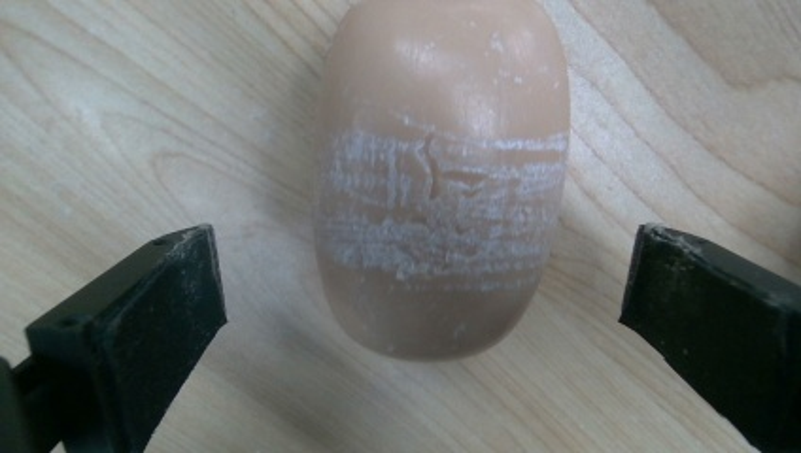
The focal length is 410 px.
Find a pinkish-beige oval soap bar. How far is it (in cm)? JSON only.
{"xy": [446, 104], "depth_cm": 6.8}
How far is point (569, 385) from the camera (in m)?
0.130
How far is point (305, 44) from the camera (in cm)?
9.7
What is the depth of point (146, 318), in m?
0.064
